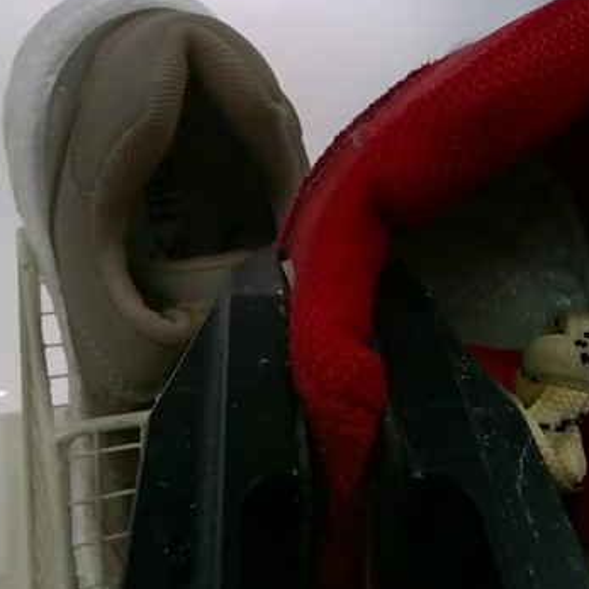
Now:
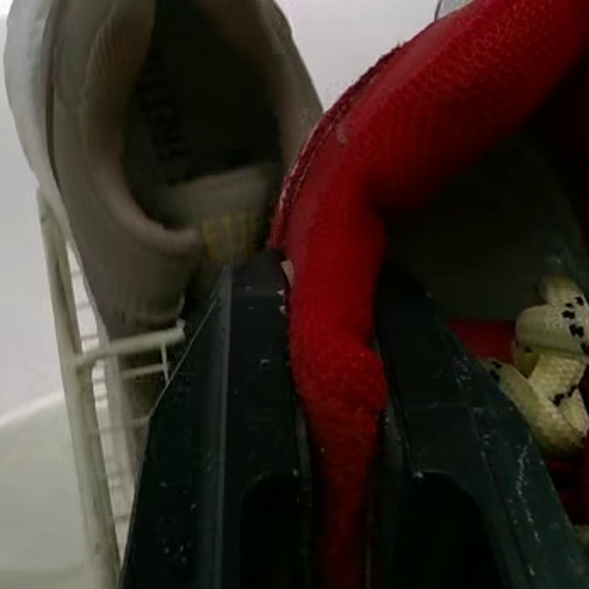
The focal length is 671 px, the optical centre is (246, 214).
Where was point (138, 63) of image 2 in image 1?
[157, 161]
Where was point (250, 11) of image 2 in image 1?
[271, 122]
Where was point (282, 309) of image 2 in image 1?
on the gripper
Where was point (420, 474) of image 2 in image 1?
on the gripper
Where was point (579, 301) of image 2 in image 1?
on the gripper
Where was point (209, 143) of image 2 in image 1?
[208, 230]
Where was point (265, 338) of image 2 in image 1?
on the gripper
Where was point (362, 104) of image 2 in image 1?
on the gripper
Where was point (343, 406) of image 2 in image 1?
on the gripper
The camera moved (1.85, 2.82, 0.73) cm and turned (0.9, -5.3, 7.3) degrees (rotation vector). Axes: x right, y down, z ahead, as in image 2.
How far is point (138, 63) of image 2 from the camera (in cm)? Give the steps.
In image 1: (157, 161)
Lens distortion: small
Without the rotation = (157, 161) rotated by (-0.9, 5.3, -7.3) degrees = (214, 180)
Disparity in y = 180 − 63 = 117 px
Pixels from centre = 180 − 214 = -34 px
Depth = (focal length × move down − pixels from centre × move ahead) / disparity = (671 × 2.82 − (-34) × 0.73) / 117 = (1892.22 − (-24.82)) / 117 = 1917.04 / 117 = 16.4 cm
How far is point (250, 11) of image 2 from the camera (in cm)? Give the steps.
In image 1: (271, 122)
Lens distortion: small
Without the rotation = (271, 122) rotated by (-0.9, 5.3, -7.3) degrees = (322, 126)
Disparity in y = 126 − 11 = 115 px
Pixels from centre = 126 − 214 = -88 px
Depth = (focal length × move down − pixels from centre × move ahead) / disparity = (671 × 2.82 − (-88) × 0.73) / 115 = (1892.22 − (-64.24)) / 115 = 1956.46 / 115 = 17.0 cm
